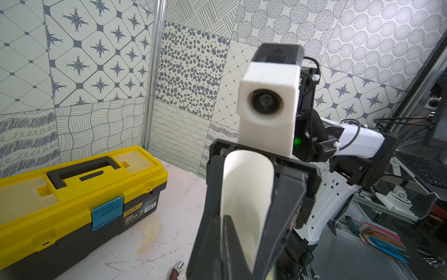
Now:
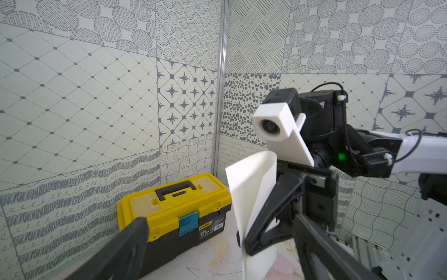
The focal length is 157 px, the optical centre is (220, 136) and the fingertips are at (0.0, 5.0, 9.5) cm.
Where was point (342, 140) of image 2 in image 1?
[302, 125]
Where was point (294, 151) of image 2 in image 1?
[276, 139]
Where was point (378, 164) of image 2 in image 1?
[329, 152]
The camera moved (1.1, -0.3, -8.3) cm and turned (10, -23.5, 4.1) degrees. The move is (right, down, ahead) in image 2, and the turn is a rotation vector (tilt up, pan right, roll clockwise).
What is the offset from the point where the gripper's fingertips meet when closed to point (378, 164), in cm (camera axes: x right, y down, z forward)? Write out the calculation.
Same point in image 1: (329, 152)
Lens distortion: small
Corrected for the turn = (329, 152) rotated by (-10, 23.5, -4.1) degrees = (487, 183)
Shift in x = 487 - 378 = 109 px
Pixels from centre = 487 - 220 = 267 px
Depth = (focal length * move right - pixels from centre * move ahead) / shift = (157 * 1.1 - 267 * (-8.3)) / 109 = (172.7 - (-2216.1)) / 109 = 2388.8 / 109 = 21.9 cm
Right of the camera: about 22.2 cm
Down from the camera: about 3.7 cm
Offset = (right, down, depth) - fingertips = (22.2, 3.7, 21.9) - (0.0, 5.0, 9.5) = (22.2, -1.3, 12.4) cm
Is that point where the fingertips would close? no
